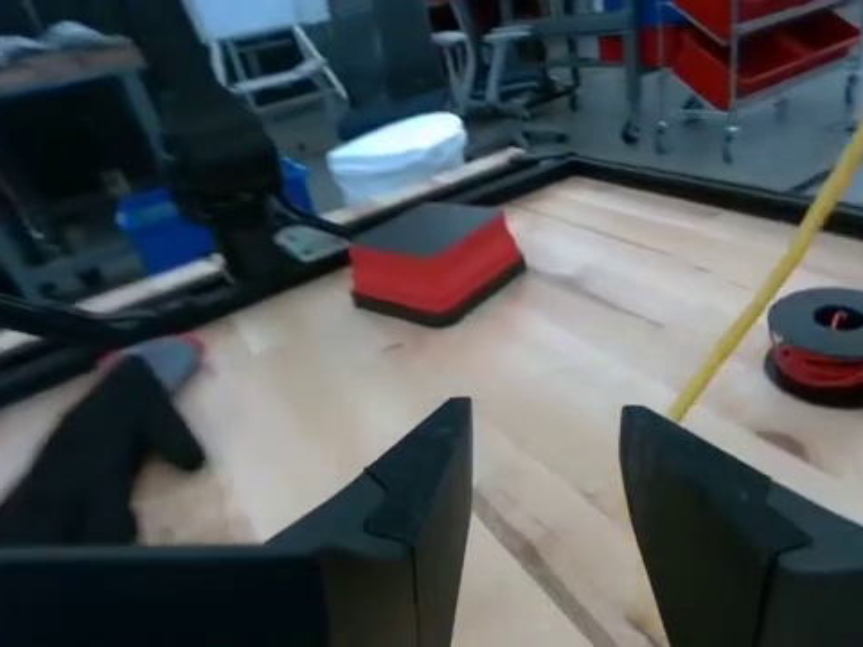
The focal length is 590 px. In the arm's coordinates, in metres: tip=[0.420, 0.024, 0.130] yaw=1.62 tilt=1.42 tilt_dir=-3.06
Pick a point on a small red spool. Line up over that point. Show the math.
Small red spool: pixel (838, 342)
Going straight down, the gripper lands: below the picture
Error right in the picture ≈ 0.135 m
Error up in the picture ≈ 0.158 m
Picture right, in the arm's axes = (cos(yaw), sin(yaw)) = (cos(1.62), sin(1.62)) = (-0.049, 0.999)
Picture up, in the arm's axes = (-sin(yaw), cos(yaw)) = (-0.999, -0.049)
Move = error right × picture right + error up × picture up = 0.135 × (-0.049, 0.999) + 0.158 × (-0.999, -0.049) = (-0.164, 0.127) m
Goal = tip + move = (0.420, 0.024) + (-0.164, 0.127) = (0.256, 0.151) m
Length of the move = √((-0.164)² + 0.127²) = 0.207 m
Lined up already (within 0.02 m)? 0.207 ≥ 0.02, so no
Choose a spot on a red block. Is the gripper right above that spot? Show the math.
Red block: pixel (435, 257)
Going straight down, the gripper lands: below the picture
Error right in the picture ≈ -0.073 m
Error up in the picture ≈ 0.304 m
Picture right, in the arm's axes = (cos(yaw), sin(yaw)) = (cos(1.62), sin(1.62)) = (-0.049, 0.999)
Picture up, in the arm's axes = (-sin(yaw), cos(yaw)) = (-0.999, -0.049)
Move = error right × picture right + error up × picture up = -0.073 × (-0.049, 0.999) + 0.304 × (-0.999, -0.049) = (-0.300, -0.088) m
Goal = tip + move = (0.420, 0.024) + (-0.300, -0.088) = (0.120, -0.064) m
Length of the move = √((-0.300)² + (-0.088)²) = 0.313 m
Lined up (within 0.02 m)? 0.313 ≥ 0.02, so no
